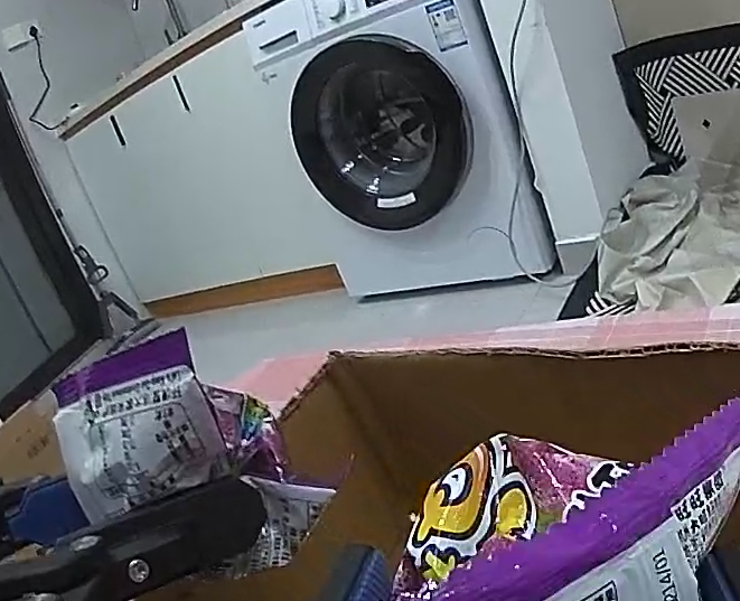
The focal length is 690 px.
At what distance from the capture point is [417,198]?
1788mm

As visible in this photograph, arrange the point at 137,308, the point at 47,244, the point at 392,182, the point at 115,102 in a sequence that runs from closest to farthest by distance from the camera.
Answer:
the point at 392,182, the point at 115,102, the point at 47,244, the point at 137,308

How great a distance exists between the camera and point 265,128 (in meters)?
2.128

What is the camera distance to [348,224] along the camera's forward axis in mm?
2056

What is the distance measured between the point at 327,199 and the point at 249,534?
1.877m

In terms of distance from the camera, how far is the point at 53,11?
2709mm

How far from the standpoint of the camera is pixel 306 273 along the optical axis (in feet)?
7.983

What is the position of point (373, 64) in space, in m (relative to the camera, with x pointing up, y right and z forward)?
(0.597, -0.014, 1.681)

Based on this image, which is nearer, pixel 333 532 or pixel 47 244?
pixel 333 532

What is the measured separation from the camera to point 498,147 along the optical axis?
1.643 meters

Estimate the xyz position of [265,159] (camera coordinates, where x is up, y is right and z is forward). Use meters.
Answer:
(0.460, -0.352, 2.210)

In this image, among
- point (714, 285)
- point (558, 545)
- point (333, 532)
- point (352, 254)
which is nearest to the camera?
point (558, 545)

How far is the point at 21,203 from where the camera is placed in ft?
8.859

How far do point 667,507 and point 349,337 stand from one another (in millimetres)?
1949

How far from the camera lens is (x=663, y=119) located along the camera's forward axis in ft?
6.508

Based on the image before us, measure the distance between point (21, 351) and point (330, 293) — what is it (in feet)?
4.625

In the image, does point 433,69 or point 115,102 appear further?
point 115,102

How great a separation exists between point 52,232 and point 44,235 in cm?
4.1

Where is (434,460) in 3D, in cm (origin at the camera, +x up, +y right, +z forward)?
(-7.3, 2.9, 30.9)

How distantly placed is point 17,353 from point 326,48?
185.8 centimetres

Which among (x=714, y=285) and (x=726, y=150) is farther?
(x=726, y=150)

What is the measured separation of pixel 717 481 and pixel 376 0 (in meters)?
1.693

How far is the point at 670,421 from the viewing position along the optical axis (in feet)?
0.741
